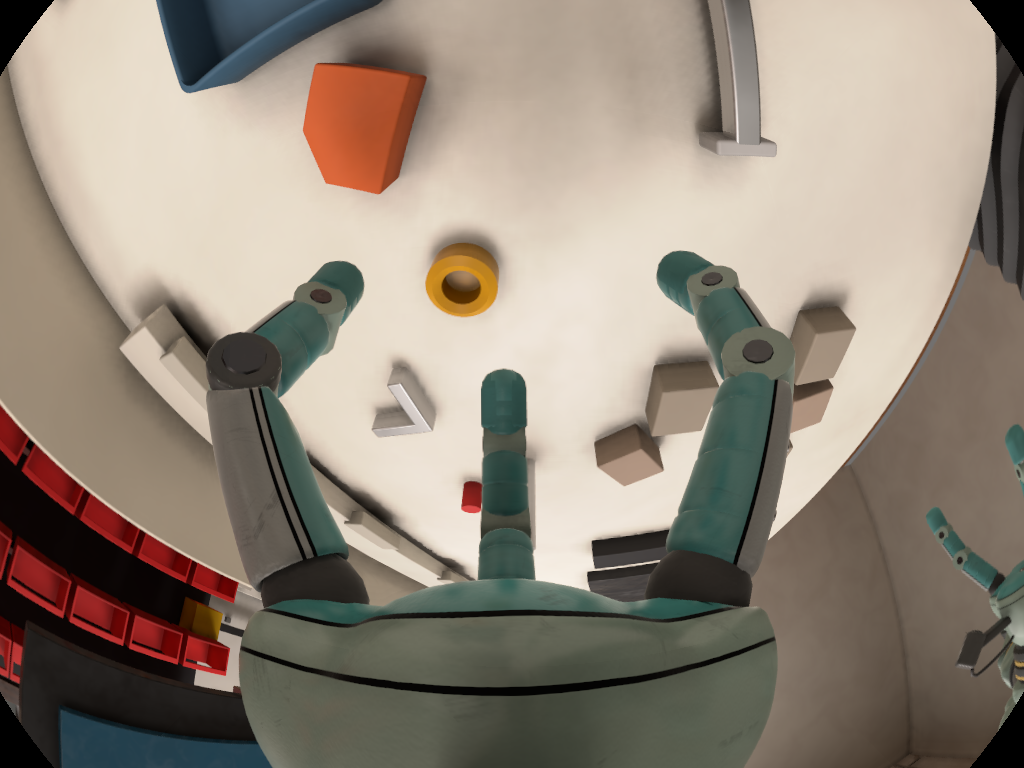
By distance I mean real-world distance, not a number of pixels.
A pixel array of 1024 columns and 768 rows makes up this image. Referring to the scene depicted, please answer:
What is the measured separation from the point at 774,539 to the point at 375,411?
322.3 cm

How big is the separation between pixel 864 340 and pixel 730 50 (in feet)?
0.940

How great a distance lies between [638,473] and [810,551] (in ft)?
10.397

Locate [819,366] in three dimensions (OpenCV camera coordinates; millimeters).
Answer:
(236, -13, 206)

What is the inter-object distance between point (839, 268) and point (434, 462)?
0.400m

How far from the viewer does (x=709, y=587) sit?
0.139 ft

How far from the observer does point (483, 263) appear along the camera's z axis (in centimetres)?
17.9

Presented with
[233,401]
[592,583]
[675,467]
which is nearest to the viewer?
[233,401]

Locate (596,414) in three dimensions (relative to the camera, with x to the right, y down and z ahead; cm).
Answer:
(7.0, 2.5, 29.4)

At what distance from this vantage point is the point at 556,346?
24.1 cm

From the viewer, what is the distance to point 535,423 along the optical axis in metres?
0.305

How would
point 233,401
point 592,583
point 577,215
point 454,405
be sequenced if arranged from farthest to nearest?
point 592,583 → point 454,405 → point 577,215 → point 233,401

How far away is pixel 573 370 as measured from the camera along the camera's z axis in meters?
0.257

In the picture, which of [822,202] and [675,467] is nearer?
[822,202]

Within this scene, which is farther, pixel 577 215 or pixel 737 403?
pixel 577 215

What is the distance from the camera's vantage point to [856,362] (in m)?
0.235

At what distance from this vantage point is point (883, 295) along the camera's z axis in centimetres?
17.9

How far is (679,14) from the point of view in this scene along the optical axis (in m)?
0.087

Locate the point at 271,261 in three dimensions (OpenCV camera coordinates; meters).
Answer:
(-0.156, -0.080, 0.189)

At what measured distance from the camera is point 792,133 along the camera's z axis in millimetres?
118

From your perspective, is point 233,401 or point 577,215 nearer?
point 233,401

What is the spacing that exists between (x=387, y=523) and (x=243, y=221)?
1.542 ft

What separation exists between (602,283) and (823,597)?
10.964 feet
